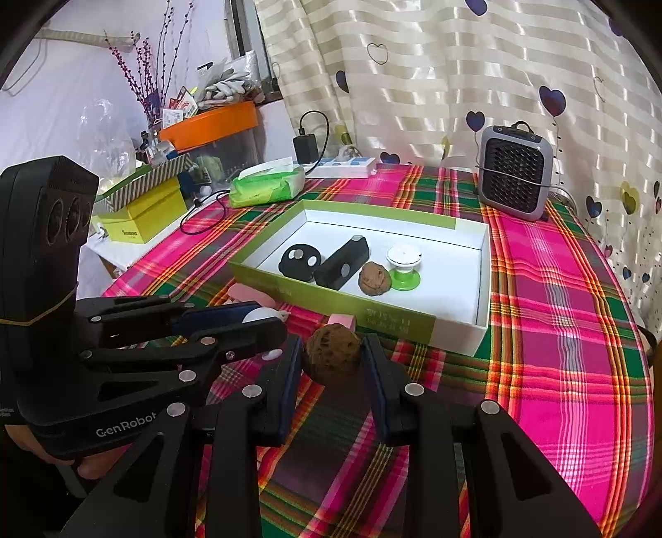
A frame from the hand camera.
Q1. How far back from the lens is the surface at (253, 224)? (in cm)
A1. approx. 38.1 cm

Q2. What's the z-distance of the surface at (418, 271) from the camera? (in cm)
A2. approx. 24.2 cm

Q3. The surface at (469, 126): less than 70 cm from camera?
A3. yes

